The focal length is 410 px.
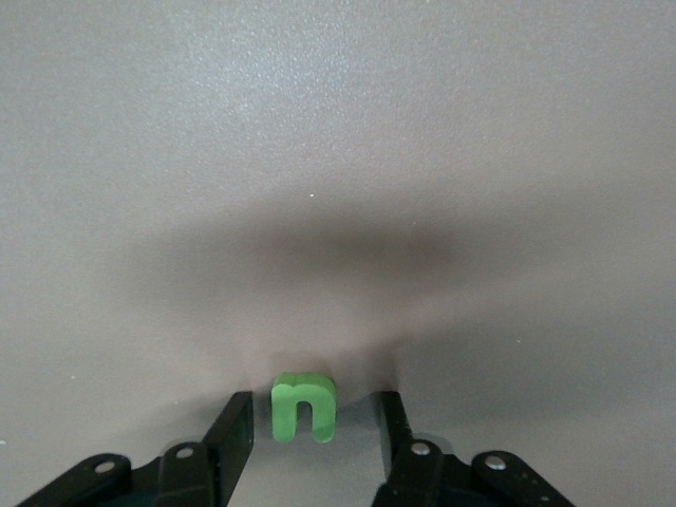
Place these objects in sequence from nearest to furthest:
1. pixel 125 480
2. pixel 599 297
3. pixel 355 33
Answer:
pixel 125 480, pixel 355 33, pixel 599 297

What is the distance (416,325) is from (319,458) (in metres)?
0.066

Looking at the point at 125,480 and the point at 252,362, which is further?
the point at 252,362

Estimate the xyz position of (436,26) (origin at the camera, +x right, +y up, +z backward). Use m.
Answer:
(0.029, 0.071, -0.125)

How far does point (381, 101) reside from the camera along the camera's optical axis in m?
0.130

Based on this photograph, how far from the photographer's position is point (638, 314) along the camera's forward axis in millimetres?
149

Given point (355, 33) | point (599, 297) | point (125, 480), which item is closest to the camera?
point (125, 480)

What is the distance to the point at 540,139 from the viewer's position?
134 millimetres

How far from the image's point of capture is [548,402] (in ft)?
0.514

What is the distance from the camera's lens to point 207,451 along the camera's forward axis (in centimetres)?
11.6

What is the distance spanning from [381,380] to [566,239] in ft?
0.272

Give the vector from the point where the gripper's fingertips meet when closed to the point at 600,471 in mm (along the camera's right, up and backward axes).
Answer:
(116, -25, -1)

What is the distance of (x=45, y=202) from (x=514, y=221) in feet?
0.516

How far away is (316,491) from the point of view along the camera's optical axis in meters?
0.163

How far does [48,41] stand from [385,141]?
0.352ft

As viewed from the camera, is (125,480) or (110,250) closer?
(125,480)

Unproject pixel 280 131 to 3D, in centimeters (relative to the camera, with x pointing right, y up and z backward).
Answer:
(-1.9, 4.1, -13.1)

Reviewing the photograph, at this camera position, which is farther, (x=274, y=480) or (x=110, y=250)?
(x=274, y=480)

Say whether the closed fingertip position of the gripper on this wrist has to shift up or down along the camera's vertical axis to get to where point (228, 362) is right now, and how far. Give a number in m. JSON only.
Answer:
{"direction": "up", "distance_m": 0.024}

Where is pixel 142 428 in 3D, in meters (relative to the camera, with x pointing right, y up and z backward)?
(-0.076, -0.065, -0.155)

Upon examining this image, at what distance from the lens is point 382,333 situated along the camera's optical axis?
148 millimetres

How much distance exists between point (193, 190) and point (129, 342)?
0.199ft

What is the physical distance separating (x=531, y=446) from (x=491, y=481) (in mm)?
76

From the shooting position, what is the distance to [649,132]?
0.134 meters

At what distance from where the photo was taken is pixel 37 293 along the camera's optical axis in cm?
14.1

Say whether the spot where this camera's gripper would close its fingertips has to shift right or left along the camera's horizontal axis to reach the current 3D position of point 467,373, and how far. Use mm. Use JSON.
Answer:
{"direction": "right", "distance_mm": 58}

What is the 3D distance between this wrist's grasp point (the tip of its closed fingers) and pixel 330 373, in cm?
2.4
